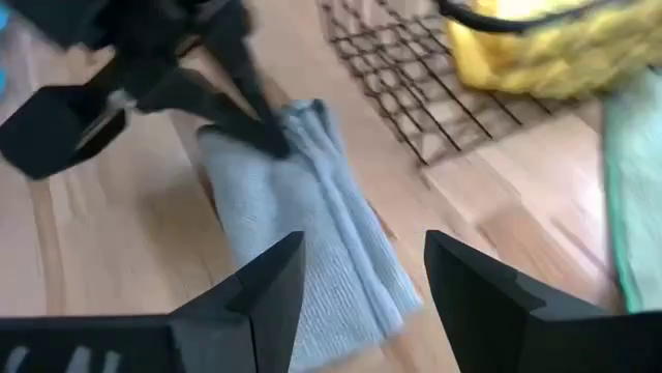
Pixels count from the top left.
<question>From the camera's point of view, which is nearer: the surface at (73, 176) or the surface at (19, 253)?</question>
<answer>surface at (19, 253)</answer>
<question>If I'm looking through this camera, how far away is the surface at (469, 185) in centimetres?</question>
<answer>22.5</answer>
<question>Please tell me the depth of the surface at (278, 238) as seen from the camera. In centimetres, please.</question>
<answer>19.0</answer>
<question>what depth is the surface at (10, 214) at
In centimetres, please.</question>
<answer>21.2</answer>
<question>Distance from camera: which is greater, the surface at (324, 46) or the surface at (297, 189)?</question>
<answer>surface at (324, 46)</answer>
<question>Any idea how far the surface at (19, 253) is from the surface at (278, 238) in centimetres?</question>
<answer>15.7</answer>
<question>Calculate the distance from the surface at (10, 214) to the surface at (324, 46). In centimetres, please.</question>
<answer>26.4</answer>
